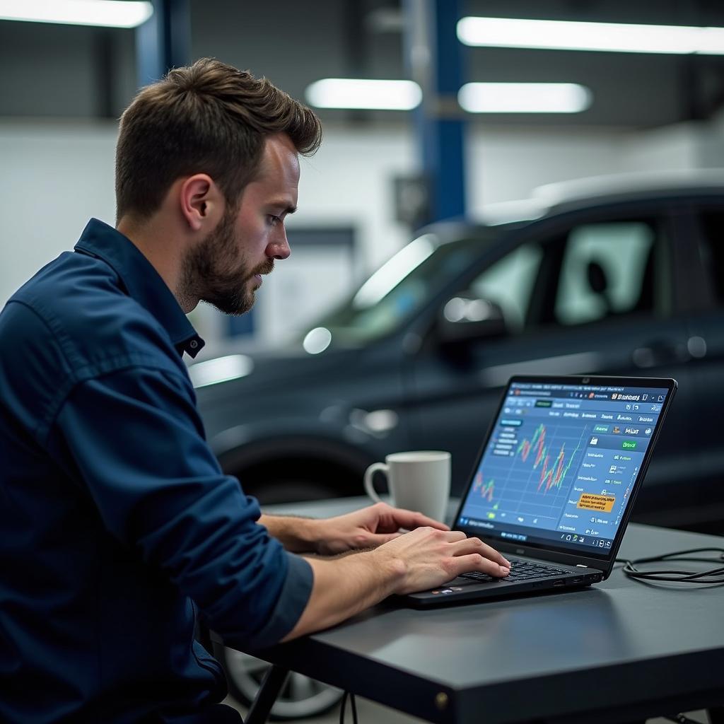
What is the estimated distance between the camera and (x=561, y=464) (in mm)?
1785

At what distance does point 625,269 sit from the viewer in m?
4.22

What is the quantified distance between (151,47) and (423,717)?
5.90 meters

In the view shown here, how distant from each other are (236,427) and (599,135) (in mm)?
11908

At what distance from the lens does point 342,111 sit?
12.2 meters

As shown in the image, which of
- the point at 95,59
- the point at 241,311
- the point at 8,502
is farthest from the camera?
the point at 95,59

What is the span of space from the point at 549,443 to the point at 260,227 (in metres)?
0.61

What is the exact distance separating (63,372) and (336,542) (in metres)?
0.67

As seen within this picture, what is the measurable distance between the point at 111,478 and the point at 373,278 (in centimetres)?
315

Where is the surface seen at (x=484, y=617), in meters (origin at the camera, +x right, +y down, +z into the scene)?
(0.16, 0.33, 1.43)

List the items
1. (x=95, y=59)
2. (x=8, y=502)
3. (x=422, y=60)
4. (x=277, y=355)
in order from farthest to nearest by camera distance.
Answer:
(x=95, y=59) > (x=422, y=60) > (x=277, y=355) > (x=8, y=502)

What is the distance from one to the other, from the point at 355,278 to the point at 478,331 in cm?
946

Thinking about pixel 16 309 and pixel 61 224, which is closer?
pixel 16 309

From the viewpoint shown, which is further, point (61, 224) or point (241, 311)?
point (61, 224)

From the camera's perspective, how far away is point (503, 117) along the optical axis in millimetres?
12688

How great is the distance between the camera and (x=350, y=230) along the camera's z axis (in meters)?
13.4

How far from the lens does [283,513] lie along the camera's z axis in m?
2.12

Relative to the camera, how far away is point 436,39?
6242 millimetres

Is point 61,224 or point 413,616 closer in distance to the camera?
point 413,616

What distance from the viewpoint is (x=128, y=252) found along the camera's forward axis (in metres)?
1.53

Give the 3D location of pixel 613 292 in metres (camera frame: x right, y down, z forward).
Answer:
(0.95, -0.26, 4.20)

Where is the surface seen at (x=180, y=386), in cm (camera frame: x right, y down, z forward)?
(-22, 3, 136)

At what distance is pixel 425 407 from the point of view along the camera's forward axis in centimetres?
380
